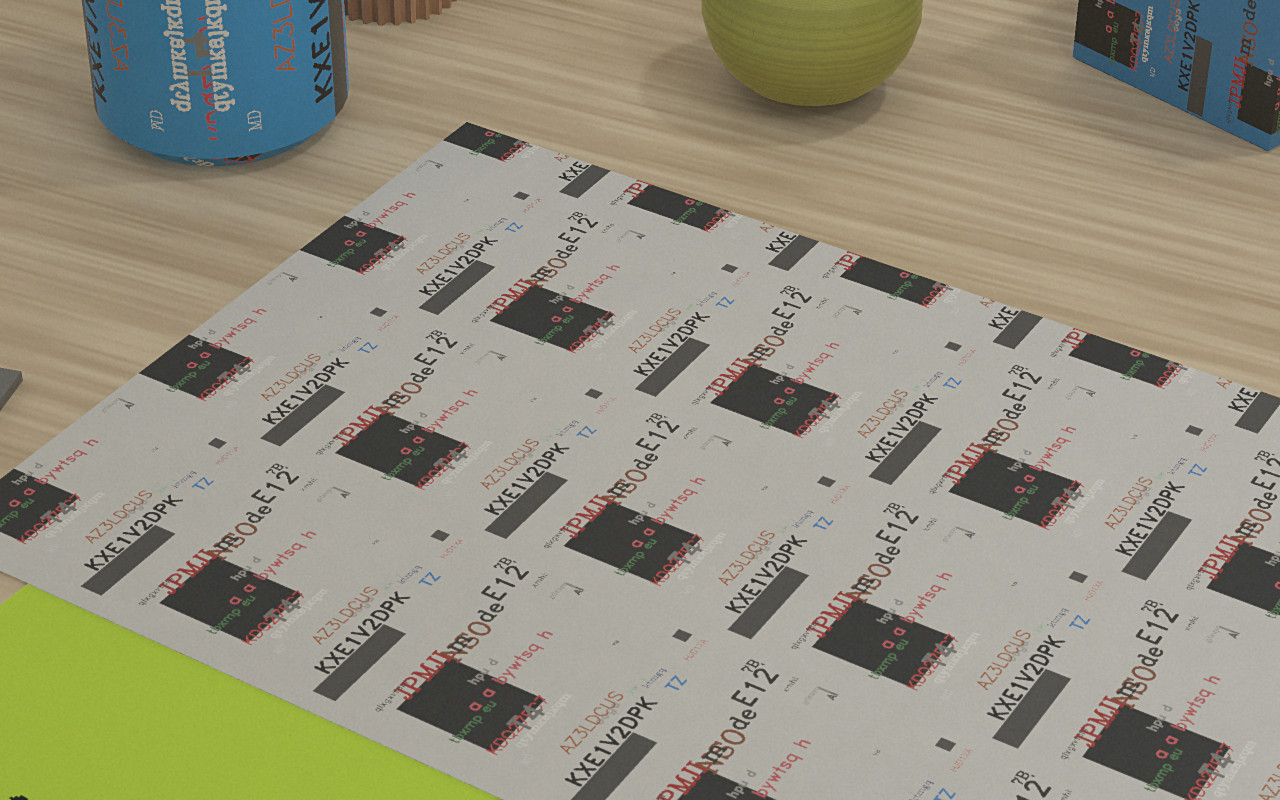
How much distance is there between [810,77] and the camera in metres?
0.779

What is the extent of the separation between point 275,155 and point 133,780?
0.237 m

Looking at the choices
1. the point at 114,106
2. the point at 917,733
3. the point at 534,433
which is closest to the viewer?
the point at 917,733

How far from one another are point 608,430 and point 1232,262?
17.3cm

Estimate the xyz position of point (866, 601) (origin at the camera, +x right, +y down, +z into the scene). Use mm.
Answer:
(49, 44, 637)

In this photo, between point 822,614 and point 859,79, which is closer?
point 822,614

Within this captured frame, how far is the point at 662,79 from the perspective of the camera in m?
0.816

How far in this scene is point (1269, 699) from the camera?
0.612 meters

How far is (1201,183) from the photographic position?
77.4 cm

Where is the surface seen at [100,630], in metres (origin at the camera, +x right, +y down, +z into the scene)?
(-0.115, 0.049, 0.628)

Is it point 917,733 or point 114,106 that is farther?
point 114,106

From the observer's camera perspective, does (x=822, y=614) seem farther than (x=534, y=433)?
No

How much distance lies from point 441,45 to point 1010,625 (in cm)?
28.3

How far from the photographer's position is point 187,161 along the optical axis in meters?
0.775

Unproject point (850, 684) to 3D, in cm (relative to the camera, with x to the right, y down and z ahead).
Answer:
(4.4, 5.9, 61.5)

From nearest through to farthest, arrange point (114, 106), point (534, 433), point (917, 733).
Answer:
point (917, 733), point (534, 433), point (114, 106)

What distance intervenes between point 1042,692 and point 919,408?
0.101 m

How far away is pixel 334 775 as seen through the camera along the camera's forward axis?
0.593 metres

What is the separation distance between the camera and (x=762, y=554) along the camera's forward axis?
64.9cm

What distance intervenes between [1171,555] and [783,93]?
0.196 meters

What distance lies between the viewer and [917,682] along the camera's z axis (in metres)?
0.616

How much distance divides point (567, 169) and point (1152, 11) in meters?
0.165

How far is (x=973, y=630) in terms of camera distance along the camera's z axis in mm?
629
